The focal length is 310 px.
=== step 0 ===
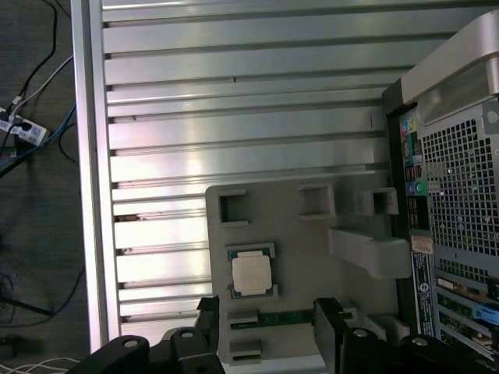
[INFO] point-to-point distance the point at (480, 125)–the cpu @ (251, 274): 25.2cm
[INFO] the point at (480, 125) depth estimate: 23.9cm
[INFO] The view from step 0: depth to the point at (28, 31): 118.2cm
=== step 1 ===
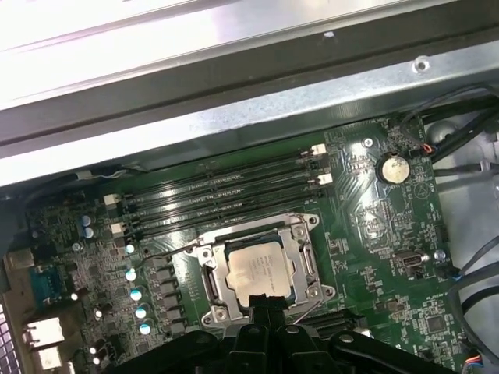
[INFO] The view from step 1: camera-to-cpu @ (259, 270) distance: 22.7cm
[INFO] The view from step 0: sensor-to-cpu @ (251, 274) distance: 34.3cm
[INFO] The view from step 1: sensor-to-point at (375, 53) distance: 8.0cm
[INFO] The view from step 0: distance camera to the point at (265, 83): 37.5cm
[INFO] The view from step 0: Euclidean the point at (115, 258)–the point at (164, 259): 5.8cm
